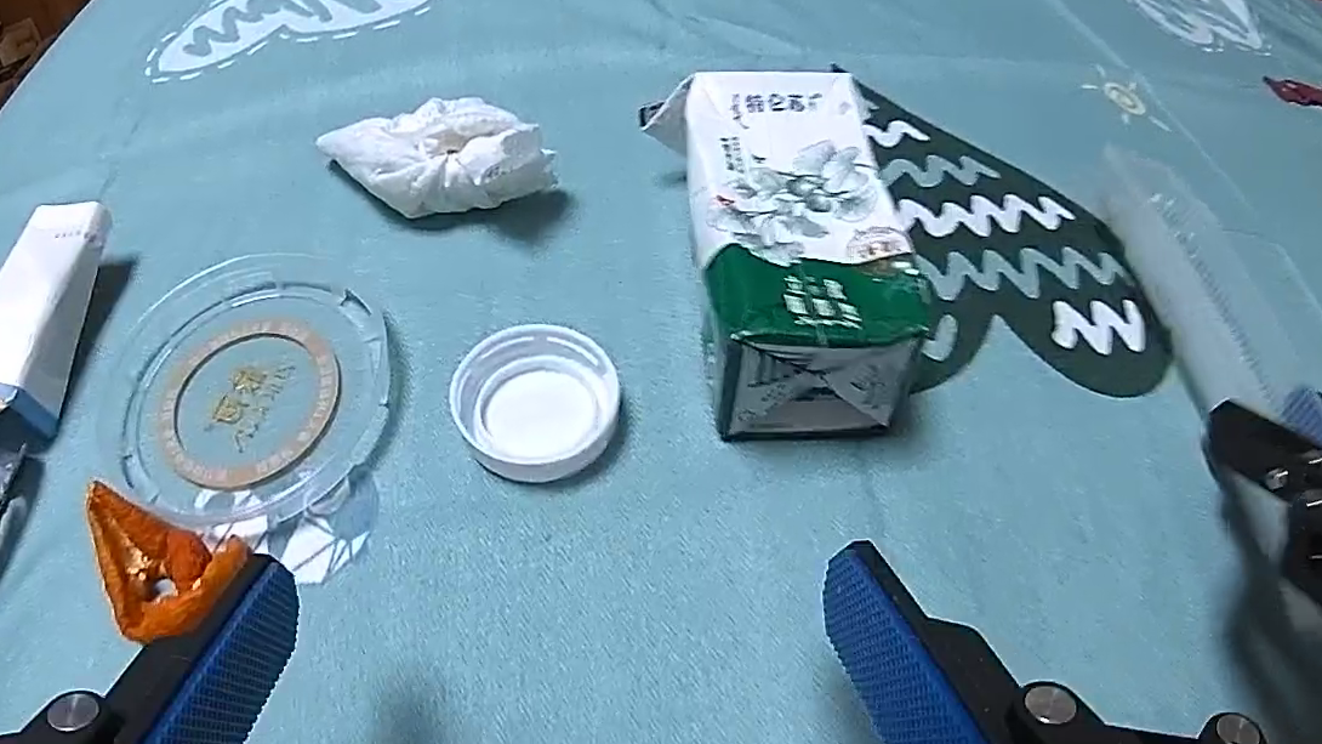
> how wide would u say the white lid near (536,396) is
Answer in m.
approx. 0.041m
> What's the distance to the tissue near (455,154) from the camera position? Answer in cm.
approx. 21.7cm
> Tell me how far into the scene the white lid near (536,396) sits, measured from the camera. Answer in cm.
approx. 18.4cm
